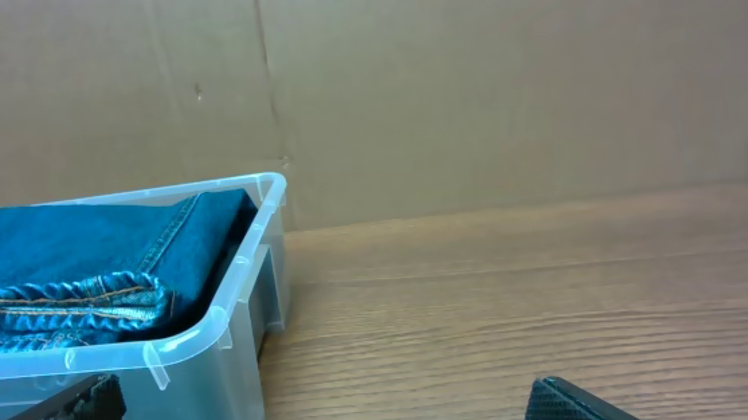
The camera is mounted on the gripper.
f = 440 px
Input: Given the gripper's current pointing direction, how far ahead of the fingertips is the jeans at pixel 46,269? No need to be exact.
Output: approximately 208 millimeters
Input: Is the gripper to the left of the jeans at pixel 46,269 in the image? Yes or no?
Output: no
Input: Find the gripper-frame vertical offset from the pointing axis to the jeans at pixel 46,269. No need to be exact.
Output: 81 millimeters down
